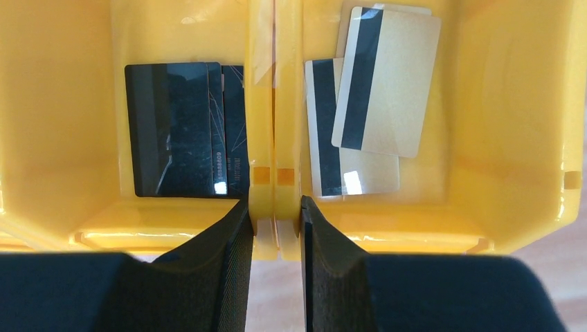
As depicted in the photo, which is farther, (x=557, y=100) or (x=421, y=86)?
(x=421, y=86)

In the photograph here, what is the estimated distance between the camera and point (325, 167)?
0.668 ft

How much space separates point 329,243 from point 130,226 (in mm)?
135

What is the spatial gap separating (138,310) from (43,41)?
184 millimetres

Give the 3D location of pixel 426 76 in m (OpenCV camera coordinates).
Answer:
(0.091, -0.059, 0.198)

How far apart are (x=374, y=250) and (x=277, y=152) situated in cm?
8.9

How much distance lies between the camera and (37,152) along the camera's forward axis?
15.4 centimetres

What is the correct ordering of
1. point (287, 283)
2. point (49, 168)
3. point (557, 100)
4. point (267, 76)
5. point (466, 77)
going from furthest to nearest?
point (287, 283)
point (466, 77)
point (49, 168)
point (557, 100)
point (267, 76)

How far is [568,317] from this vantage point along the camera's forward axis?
0.214 m

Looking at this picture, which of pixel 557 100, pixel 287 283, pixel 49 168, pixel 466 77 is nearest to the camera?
pixel 557 100

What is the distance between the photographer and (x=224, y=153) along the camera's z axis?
201 mm

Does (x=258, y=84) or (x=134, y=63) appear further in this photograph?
(x=134, y=63)

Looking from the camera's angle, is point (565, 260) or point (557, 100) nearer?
point (557, 100)

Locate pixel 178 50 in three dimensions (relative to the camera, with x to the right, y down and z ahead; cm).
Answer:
(-7.5, -7.6, 19.8)

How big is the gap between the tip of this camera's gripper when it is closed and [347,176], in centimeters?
7.3

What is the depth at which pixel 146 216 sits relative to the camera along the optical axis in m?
0.183

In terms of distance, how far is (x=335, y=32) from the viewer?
19.4cm

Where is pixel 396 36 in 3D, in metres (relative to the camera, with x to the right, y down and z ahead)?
(0.069, -0.084, 0.194)

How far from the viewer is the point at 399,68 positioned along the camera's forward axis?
197mm

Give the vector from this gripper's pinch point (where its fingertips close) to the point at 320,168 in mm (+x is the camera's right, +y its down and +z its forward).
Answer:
(26, -17, 54)

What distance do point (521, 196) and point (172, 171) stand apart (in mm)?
209

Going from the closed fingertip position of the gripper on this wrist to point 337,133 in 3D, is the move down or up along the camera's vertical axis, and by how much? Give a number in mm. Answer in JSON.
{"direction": "up", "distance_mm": 40}

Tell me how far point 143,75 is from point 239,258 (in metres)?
0.159

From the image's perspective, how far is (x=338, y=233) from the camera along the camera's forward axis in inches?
3.80

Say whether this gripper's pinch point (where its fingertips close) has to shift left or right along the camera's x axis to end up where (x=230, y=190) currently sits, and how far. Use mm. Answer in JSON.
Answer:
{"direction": "left", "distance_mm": 35}

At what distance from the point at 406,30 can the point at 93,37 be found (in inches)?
7.89

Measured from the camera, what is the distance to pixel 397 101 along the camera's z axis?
0.200m
